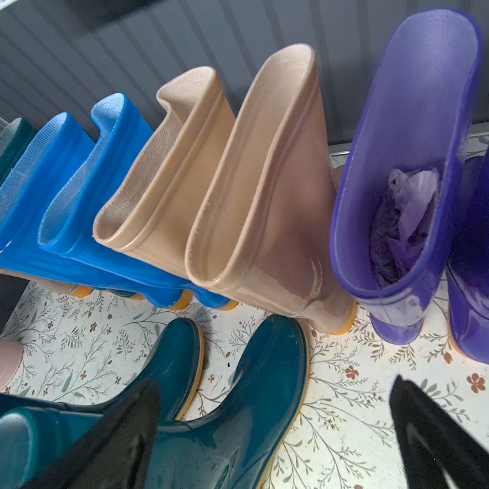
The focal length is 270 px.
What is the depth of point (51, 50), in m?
0.46
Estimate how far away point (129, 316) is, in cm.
50.2
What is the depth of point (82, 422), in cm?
14.6
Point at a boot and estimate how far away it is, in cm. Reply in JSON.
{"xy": [145, 218], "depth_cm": 18.6}
